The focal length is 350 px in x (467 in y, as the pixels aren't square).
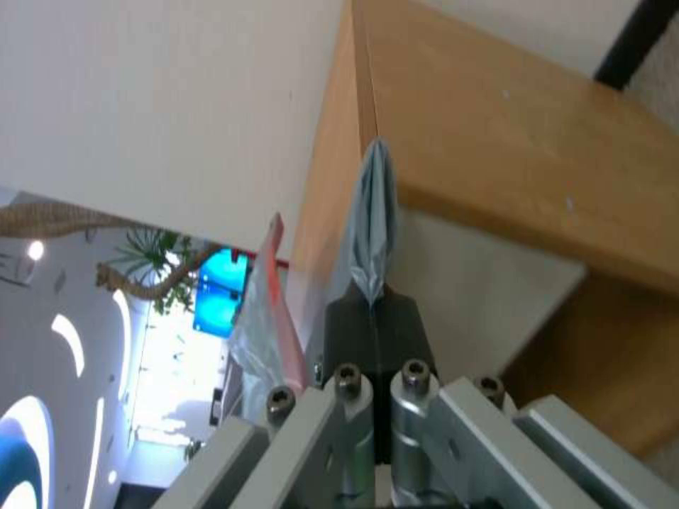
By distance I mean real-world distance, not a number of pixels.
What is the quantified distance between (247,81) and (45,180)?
1.339ft

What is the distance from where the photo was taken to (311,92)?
52.8 cm

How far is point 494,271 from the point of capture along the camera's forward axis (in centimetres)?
23.2

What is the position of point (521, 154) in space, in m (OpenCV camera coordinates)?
(0.141, -0.058, 0.269)

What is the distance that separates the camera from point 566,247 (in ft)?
0.725

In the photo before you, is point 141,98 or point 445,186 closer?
point 445,186

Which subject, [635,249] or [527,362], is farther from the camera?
[527,362]

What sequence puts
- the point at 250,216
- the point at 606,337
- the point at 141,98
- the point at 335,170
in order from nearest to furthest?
1. the point at 335,170
2. the point at 606,337
3. the point at 141,98
4. the point at 250,216

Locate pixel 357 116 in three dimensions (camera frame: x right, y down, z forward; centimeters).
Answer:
(1.2, -6.7, 22.7)

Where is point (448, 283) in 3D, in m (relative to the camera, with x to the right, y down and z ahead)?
(0.074, 0.015, 0.237)

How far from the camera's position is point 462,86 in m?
0.316

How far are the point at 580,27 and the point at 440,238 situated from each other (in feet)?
1.475

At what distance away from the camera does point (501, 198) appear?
222 mm

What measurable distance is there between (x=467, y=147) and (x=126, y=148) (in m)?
0.563

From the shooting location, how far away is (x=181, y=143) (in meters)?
0.576

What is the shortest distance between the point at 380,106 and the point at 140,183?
1.760 ft

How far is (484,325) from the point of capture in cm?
26.5

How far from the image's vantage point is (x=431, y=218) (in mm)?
205

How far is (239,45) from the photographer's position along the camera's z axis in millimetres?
493

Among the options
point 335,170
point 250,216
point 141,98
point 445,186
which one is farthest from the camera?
point 250,216

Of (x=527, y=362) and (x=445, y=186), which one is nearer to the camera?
(x=445, y=186)

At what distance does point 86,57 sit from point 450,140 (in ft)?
1.760

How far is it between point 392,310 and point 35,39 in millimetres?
623
